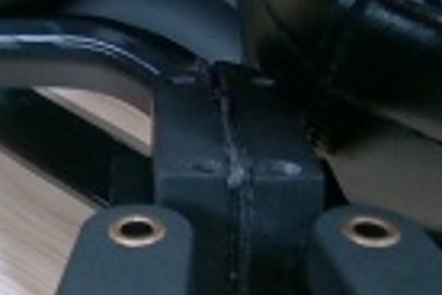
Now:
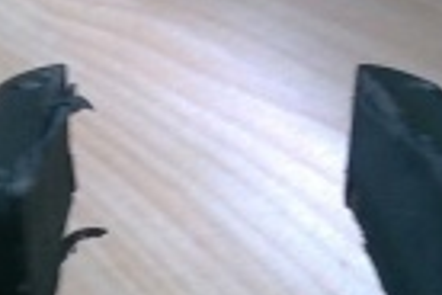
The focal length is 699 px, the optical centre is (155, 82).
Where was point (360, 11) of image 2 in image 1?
out of view
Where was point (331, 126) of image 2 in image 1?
out of view
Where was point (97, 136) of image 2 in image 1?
out of view
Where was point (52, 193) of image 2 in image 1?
on the gripper
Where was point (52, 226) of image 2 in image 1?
on the gripper
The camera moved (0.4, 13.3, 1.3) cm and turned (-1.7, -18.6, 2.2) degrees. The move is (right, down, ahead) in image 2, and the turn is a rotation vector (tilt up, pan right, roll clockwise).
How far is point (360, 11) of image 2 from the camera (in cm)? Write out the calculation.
Same point in image 1: out of view, so can't triangulate
Depth by eye: about 22.4 cm
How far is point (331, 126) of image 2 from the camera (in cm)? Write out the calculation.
Same point in image 1: out of view, so can't triangulate
Depth by eye: about 20.7 cm
